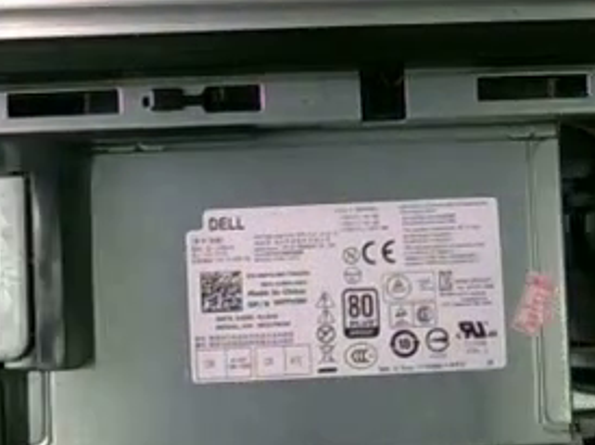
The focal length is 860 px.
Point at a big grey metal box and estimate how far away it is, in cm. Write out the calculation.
Pixel: (209, 365)
Opposite edges: (91, 302), (562, 283)
Size in pixels = sqrt((562 - 91)**2 + (302 - 283)**2) = 471 px
Real size ~ 11.7 cm
Distance = focal length * real size / size in pixels = 860 * 11.7 / 471 = 21.4 cm
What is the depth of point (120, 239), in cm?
21.4
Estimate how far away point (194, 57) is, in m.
0.203
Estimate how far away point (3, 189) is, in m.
0.202
